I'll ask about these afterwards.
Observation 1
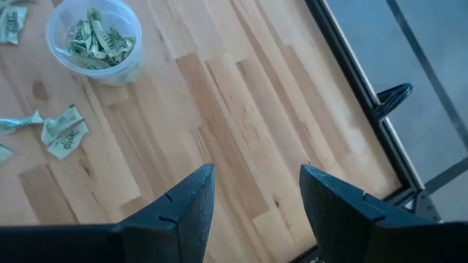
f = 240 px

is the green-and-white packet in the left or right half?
left
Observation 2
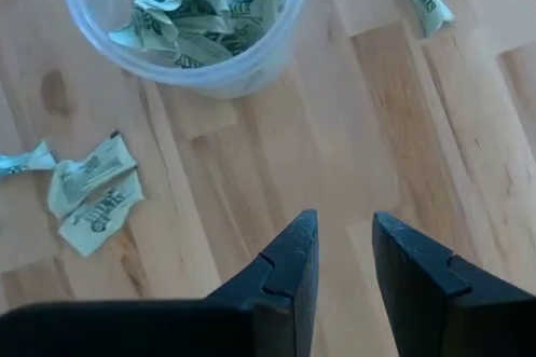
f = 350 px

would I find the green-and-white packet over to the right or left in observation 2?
left
